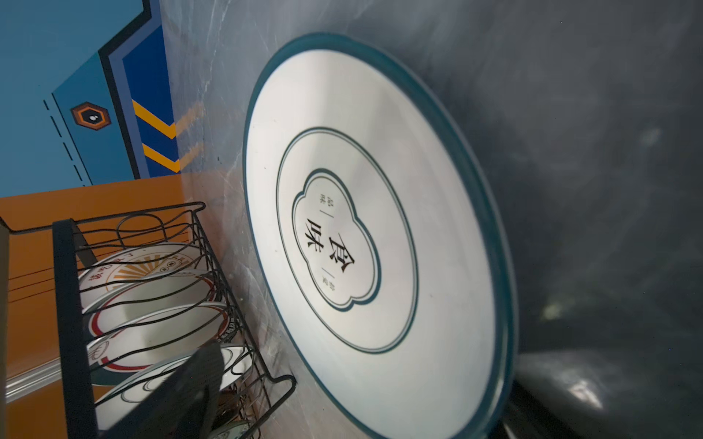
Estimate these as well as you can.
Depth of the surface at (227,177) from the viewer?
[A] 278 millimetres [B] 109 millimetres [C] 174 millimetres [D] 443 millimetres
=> [A] 278 millimetres
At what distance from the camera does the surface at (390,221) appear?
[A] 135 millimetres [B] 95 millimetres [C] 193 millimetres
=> [B] 95 millimetres
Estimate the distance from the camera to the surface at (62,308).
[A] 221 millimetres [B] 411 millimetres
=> [A] 221 millimetres
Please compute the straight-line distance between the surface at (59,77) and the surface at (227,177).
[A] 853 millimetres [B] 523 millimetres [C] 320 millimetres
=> [C] 320 millimetres
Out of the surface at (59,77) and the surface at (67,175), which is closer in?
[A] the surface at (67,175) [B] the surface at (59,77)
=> [B] the surface at (59,77)
